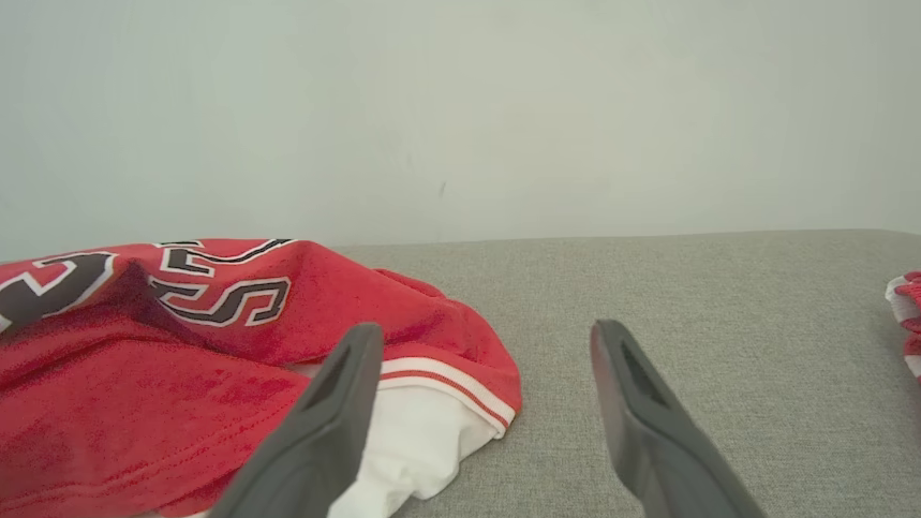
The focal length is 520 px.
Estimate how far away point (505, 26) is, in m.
0.501
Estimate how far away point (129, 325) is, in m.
0.214
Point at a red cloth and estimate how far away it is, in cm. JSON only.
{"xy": [68, 394], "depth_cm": 20.0}
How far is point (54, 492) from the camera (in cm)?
21.0
